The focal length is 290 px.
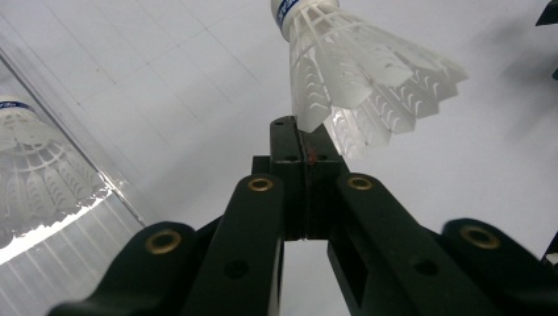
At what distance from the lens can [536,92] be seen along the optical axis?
0.981 feet

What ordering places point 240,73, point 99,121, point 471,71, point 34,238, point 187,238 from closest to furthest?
point 187,238 → point 34,238 → point 99,121 → point 240,73 → point 471,71

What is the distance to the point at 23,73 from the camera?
8.39 inches

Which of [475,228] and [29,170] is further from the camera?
[29,170]

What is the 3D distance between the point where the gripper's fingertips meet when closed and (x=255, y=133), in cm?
12.7

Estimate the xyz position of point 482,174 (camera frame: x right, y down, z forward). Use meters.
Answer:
(0.185, 0.015, 0.259)

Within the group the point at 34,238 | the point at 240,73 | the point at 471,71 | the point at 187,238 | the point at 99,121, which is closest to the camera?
the point at 187,238

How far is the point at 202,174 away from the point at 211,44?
117 millimetres

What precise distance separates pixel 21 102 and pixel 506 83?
42.0 cm

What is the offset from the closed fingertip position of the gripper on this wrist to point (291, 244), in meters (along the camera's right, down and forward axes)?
(0.004, 0.068, 0.103)

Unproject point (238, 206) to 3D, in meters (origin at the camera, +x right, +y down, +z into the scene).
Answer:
(-0.010, 0.012, 0.072)

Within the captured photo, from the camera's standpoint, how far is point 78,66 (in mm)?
222

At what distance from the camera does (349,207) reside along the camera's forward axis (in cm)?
7.2

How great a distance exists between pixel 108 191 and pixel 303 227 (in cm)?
16.6

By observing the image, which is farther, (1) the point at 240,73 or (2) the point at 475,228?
(1) the point at 240,73

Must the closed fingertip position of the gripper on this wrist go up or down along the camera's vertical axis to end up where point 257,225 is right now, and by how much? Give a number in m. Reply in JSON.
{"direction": "down", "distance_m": 0.020}

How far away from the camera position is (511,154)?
271 millimetres

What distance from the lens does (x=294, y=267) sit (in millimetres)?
206

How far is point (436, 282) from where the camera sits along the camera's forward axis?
0.163 feet

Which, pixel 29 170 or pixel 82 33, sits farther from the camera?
pixel 82 33

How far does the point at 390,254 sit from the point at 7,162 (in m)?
0.231

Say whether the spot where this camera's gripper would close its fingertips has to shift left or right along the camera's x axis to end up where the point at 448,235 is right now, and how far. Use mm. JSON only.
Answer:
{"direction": "right", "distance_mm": 33}

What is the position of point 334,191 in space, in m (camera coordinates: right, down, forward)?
(0.016, 0.010, 0.082)

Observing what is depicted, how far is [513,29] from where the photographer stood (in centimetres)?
32.0

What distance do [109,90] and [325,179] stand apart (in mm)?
205

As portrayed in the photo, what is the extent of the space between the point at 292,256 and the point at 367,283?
0.152 m

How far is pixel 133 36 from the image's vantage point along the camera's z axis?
238mm
